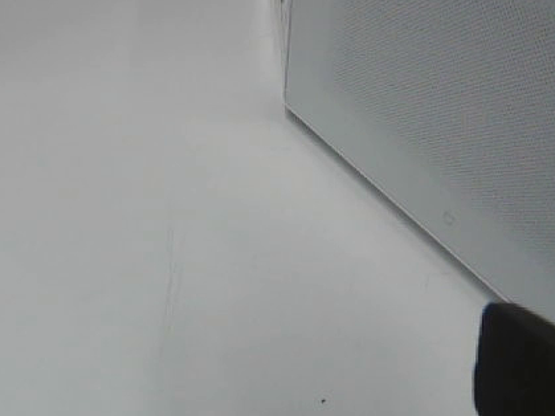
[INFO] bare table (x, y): x=110, y=204
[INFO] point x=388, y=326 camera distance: 42.3 centimeters.
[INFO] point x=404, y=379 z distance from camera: 39.8 centimeters.
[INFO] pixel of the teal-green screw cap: Not in the image.
